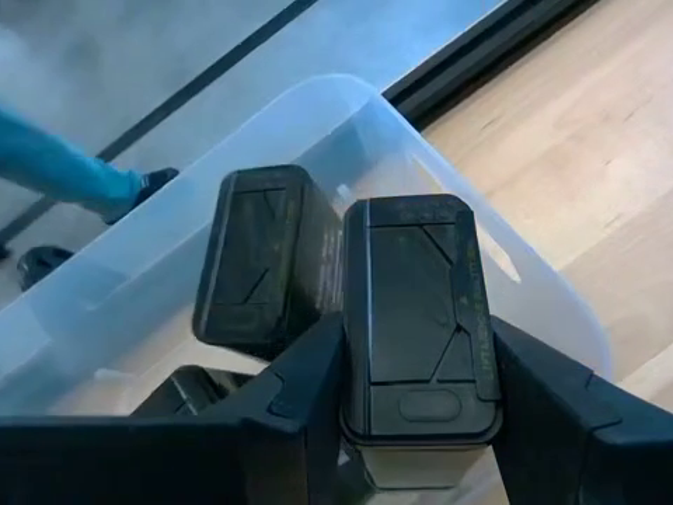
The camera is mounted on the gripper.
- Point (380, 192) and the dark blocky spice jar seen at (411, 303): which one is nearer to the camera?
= dark blocky spice jar seen at (411, 303)
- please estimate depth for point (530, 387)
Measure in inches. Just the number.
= 2.9
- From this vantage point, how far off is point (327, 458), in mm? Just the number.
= 78
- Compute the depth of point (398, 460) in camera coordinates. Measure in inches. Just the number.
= 3.5
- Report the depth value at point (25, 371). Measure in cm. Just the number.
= 21.1
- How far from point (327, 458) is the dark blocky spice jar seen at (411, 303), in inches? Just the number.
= 1.3
